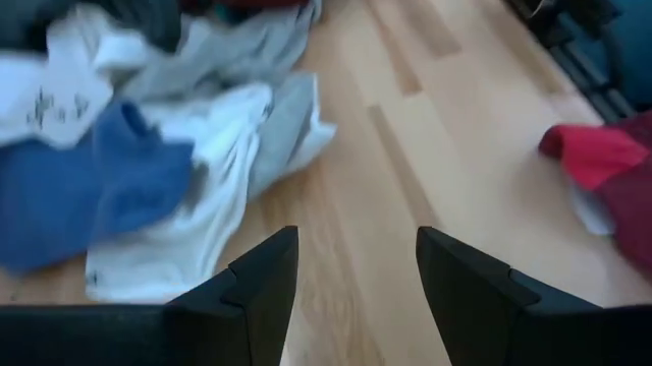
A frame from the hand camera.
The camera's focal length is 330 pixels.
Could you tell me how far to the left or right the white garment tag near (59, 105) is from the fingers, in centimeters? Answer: Left 17.5 centimeters.
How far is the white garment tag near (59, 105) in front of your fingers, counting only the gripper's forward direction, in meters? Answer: 0.107 meters.
